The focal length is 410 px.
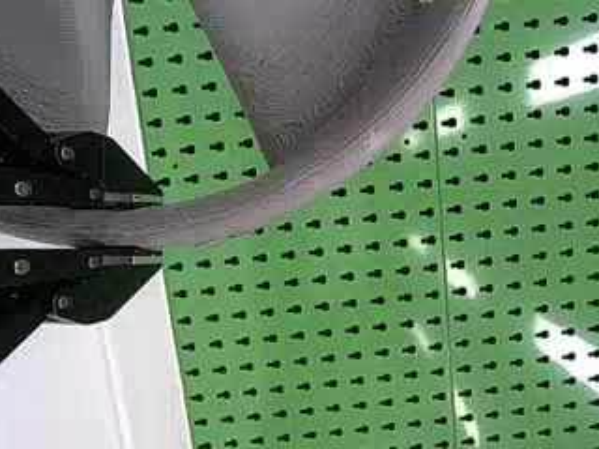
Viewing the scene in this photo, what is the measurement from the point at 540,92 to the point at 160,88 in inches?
25.50

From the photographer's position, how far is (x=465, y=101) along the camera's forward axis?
2.217 feet

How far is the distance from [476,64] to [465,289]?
0.392 metres

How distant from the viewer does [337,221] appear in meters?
0.717

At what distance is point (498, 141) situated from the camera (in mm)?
681

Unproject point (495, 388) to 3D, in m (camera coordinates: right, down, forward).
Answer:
(0.369, 0.309, 0.733)

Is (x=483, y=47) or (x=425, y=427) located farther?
(x=425, y=427)

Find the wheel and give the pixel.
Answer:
(319, 173)

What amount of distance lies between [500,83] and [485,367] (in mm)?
513

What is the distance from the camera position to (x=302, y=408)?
74.9 cm

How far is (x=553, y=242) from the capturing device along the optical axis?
2.285ft

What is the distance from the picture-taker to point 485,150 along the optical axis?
27.08 inches

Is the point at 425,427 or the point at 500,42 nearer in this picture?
the point at 500,42

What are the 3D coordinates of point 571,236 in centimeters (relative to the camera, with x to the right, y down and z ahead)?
(49.0, 2.2, 69.4)

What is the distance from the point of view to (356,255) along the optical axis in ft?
2.345

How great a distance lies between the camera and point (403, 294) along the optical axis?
720mm

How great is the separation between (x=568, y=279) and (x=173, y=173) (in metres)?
0.734
